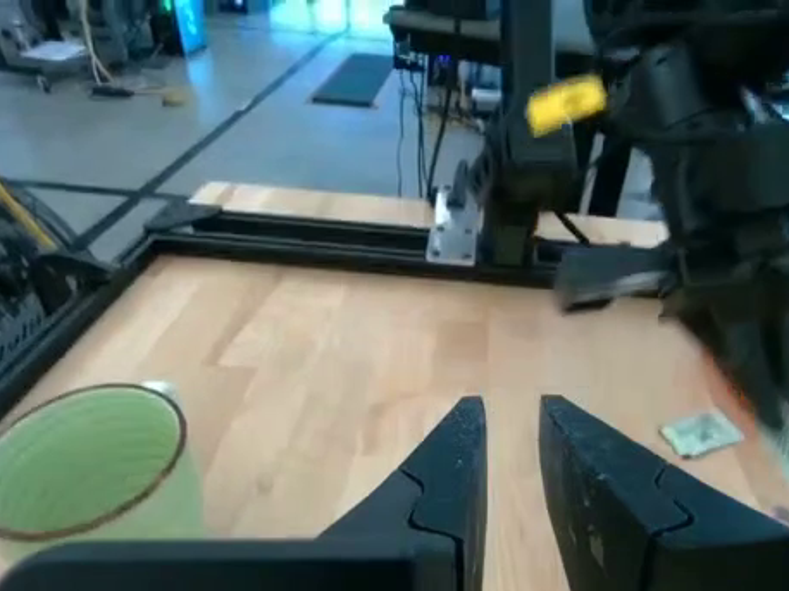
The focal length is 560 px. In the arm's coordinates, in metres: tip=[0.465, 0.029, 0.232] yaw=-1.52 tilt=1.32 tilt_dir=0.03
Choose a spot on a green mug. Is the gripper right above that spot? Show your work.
Green mug: pixel (81, 474)
Spot straight below the gripper: below the picture
Gap right in the picture ≈ -0.193 m
Gap up in the picture ≈ 0.112 m
Picture right, in the arm's axes = (cos(yaw), sin(yaw)) = (cos(-1.52), sin(-1.52)) = (0.051, -0.999)
Picture up, in the arm's axes = (-sin(yaw), cos(yaw)) = (0.999, 0.051)
Move = gap right * picture right + gap up * picture up = -0.193 * (0.051, -0.999) + 0.112 * (0.999, 0.051) = (0.102, 0.199) m
Target = tip + move = (0.465, 0.029) + (0.102, 0.199) = (0.567, 0.228) m
Distance to move = sqrt(0.102^2 + 0.199^2) = 0.224 m
Lined up (within 0.02 m)? 0.224 >= 0.02, so no
